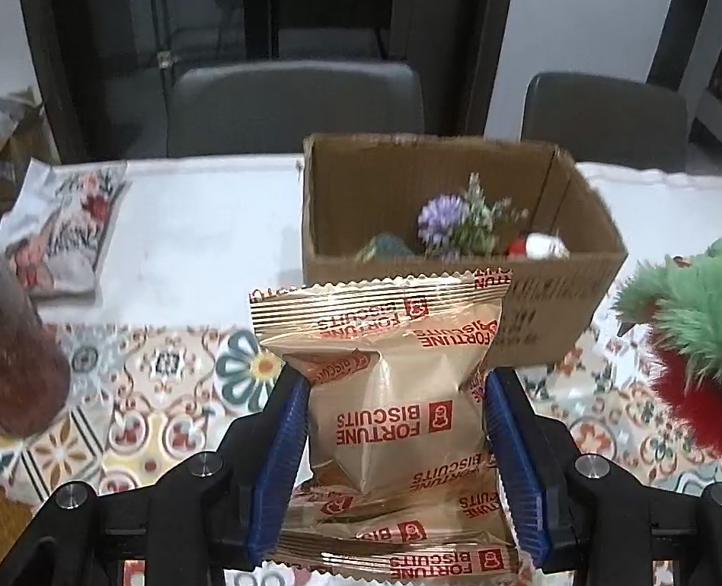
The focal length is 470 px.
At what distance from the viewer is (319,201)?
1.391 feet

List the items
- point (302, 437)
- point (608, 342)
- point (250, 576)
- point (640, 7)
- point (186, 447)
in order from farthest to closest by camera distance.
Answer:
point (640, 7)
point (608, 342)
point (186, 447)
point (250, 576)
point (302, 437)

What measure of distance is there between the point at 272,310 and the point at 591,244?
0.321 m

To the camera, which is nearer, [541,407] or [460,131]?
[541,407]

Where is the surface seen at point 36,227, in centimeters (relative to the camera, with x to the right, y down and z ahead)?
(-36.5, -6.5, 43.0)

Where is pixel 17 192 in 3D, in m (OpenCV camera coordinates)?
(-1.239, -0.329, 1.319)

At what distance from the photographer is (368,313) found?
110 mm

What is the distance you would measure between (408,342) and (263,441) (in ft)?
0.128

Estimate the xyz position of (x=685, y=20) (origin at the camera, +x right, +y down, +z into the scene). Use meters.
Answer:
(1.988, -1.662, 2.005)

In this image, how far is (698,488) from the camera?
0.317 m

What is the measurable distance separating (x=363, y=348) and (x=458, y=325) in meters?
0.024

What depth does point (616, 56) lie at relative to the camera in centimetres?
126.5

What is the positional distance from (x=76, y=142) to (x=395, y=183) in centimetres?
161.3

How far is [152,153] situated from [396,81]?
4.496 ft

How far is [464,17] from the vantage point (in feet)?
4.504

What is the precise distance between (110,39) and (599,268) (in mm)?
1651

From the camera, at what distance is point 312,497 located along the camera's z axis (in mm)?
103

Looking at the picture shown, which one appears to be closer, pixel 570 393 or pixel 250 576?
pixel 250 576

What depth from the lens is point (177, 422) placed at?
14.45 inches

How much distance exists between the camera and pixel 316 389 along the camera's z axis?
0.106 meters

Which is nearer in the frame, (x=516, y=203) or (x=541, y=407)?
(x=541, y=407)

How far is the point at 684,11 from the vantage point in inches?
77.23

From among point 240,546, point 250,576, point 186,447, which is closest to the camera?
point 240,546
